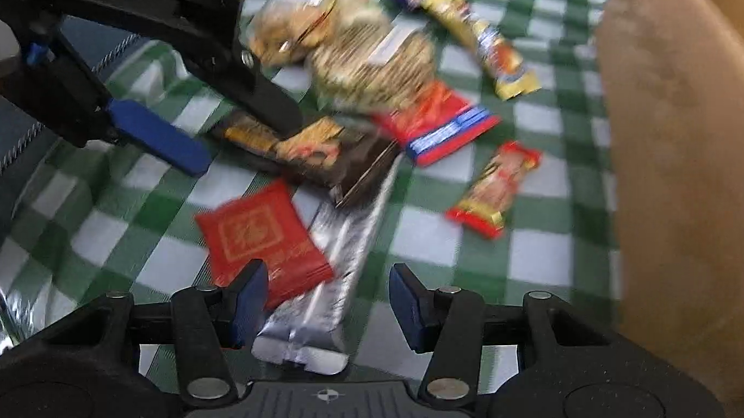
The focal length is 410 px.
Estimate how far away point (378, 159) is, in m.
0.228
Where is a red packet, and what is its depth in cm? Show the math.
Location: (261, 226)
Opposite edges: (211, 272), (304, 227)
Apparent span = √((304 - 211)² + (272 - 227)²) = 103 px
Actual span ≈ 5.2 cm
Depth = focal length · actual span / apparent span = 410 · 5.2 / 103 = 20.7 cm
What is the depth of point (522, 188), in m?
0.219
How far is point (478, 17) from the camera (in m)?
0.299
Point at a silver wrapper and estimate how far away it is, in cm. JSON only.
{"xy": [304, 332], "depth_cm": 17.0}
